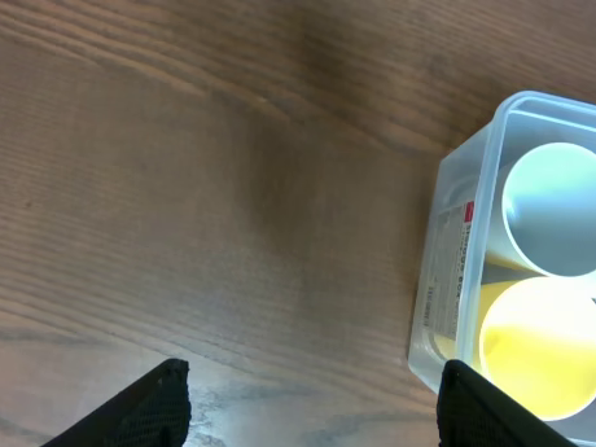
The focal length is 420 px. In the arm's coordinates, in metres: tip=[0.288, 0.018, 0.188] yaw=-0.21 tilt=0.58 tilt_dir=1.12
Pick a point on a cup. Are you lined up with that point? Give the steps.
Cup: pixel (559, 206)
Going straight down, the gripper lands at: (260, 313)
Offset right in the image ≈ 0.178 m
Offset up in the image ≈ 0.070 m
Image right, in the arm's axes = (cos(yaw), sin(yaw)) = (cos(-0.21), sin(-0.21)) = (0.978, -0.208)
Image up, in the arm's axes = (-sin(yaw), cos(yaw)) = (0.208, 0.978)
Move = offset right · image right + offset up · image up = 0.178 · (0.978, -0.208) + 0.070 · (0.208, 0.978) = (0.189, 0.031) m
Target = tip + move = (0.288, 0.018) + (0.189, 0.031) = (0.477, 0.049) m
Distance to move = √(0.189² + 0.031²) = 0.192 m
Lined up (within 0.02 m)? 0.192 ≥ 0.02, so no
